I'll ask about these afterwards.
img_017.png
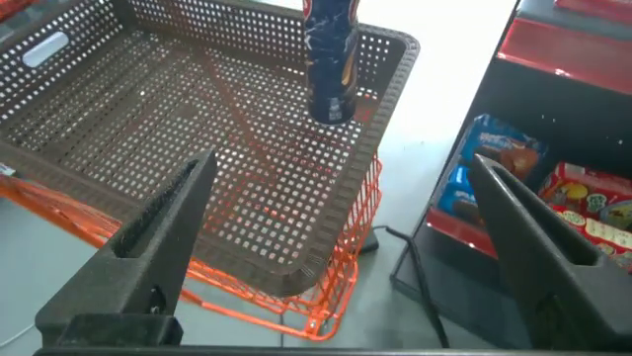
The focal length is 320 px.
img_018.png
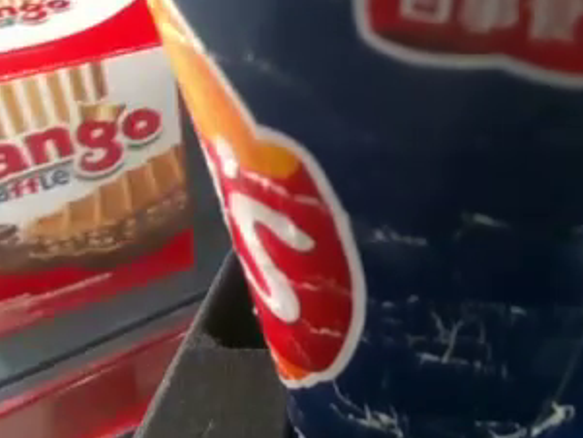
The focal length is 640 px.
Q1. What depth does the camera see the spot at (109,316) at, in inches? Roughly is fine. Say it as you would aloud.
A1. twelve inches

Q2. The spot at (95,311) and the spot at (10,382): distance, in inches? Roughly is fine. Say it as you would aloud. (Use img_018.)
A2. two inches

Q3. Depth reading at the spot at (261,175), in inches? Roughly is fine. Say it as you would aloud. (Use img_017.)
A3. sixteen inches

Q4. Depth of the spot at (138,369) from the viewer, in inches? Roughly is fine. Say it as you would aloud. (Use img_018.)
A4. twelve inches

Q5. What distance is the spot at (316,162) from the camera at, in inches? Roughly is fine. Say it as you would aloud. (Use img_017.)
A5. sixteen inches

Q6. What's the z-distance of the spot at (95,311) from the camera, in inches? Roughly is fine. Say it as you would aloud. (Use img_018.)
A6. twelve inches

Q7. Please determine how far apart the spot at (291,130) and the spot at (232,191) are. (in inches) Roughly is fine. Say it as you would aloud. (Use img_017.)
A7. five inches

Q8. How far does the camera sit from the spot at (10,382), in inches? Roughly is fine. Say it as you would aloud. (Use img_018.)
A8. eleven inches

